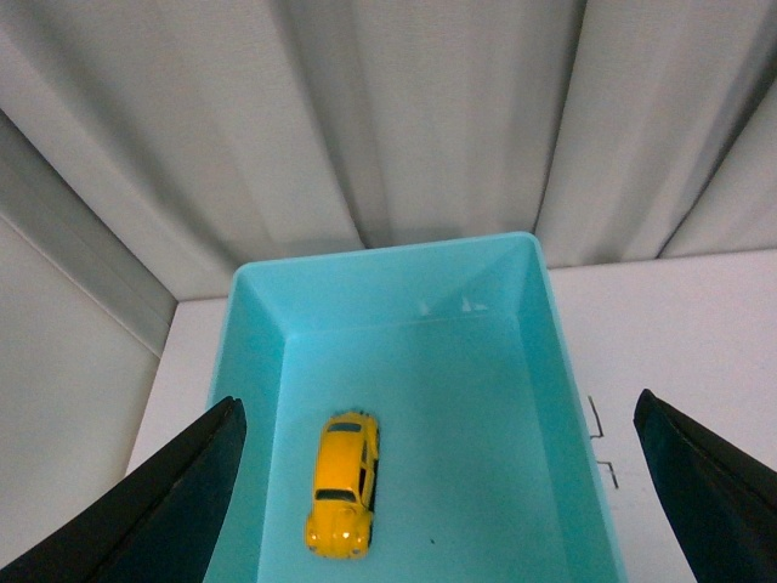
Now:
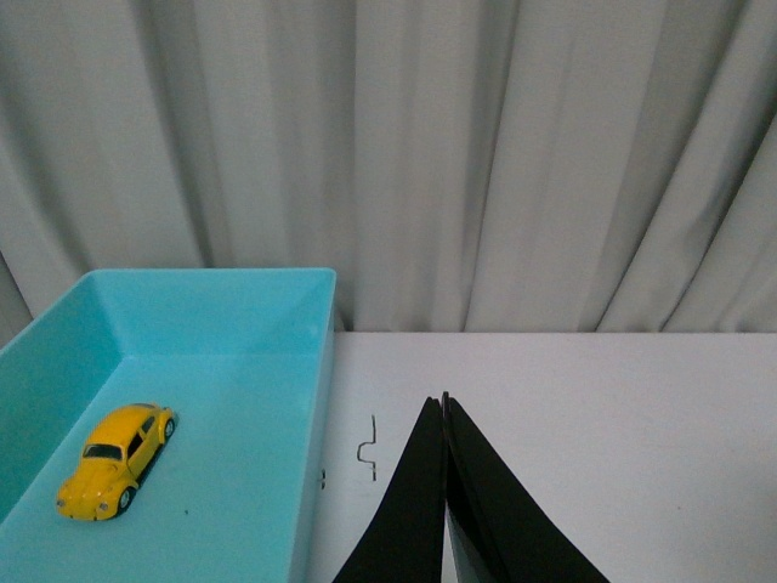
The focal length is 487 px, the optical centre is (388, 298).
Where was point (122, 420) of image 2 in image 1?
[340, 458]
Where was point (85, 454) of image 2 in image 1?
[317, 496]
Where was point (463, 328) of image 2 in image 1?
[660, 253]
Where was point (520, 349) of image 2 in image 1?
[743, 275]
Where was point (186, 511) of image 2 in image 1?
[432, 538]
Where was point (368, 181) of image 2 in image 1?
[595, 116]
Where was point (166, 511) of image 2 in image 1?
[412, 539]
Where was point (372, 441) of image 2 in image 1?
[599, 434]
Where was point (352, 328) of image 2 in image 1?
hidden
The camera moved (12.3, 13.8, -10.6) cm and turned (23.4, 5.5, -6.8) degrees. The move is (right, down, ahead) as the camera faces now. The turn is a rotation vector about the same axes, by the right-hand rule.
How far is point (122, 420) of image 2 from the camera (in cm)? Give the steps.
In image 1: (340, 458)
Lens distortion: small
Corrected for the turn = (340, 458) rotated by (-23.4, -5.5, 6.8) degrees = (234, 723)
Disparity in y = 723 - 420 = 303 px
Pixels from centre = 723 - 298 = 425 px
Depth = (focal length * move down - pixels from centre * move ahead) / disparity = (487 * 13.8 - 425 * (-10.6)) / 303 = (6720.6 - (-4505)) / 303 = 11225.6 / 303 = 37.0 cm
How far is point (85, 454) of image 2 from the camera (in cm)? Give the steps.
In image 1: (317, 496)
Lens distortion: small
Corrected for the turn = (317, 496) rotated by (-23.4, -5.5, 6.8) degrees = (191, 785)
Disparity in y = 785 - 454 = 331 px
Pixels from centre = 785 - 298 = 487 px
Depth = (focal length * move down - pixels from centre * move ahead) / disparity = (487 * 13.8 - 487 * (-10.6)) / 331 = (6720.6 - (-5162.2)) / 331 = 11882.8 / 331 = 35.9 cm
